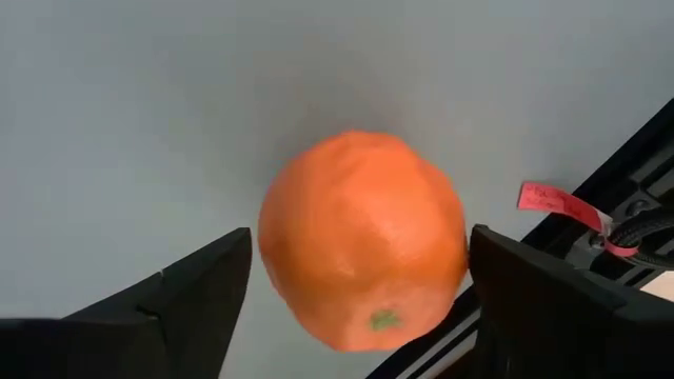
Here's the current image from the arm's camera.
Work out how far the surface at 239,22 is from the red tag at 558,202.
It's about 6.3 inches.

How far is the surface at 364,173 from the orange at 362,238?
It comes to 0.7 inches.

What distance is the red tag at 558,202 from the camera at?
It's about 6.3 inches away.

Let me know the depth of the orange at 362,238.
The orange at 362,238 sits about 3.3 inches away.

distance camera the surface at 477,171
Estimated at 6.2 inches.

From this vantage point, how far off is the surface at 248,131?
The camera is 5.6 inches from the surface at 248,131.

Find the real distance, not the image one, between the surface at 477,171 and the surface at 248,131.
About 4.1 inches, straight-line.

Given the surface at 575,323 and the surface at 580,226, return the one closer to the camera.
Pretty sure it's the surface at 575,323.

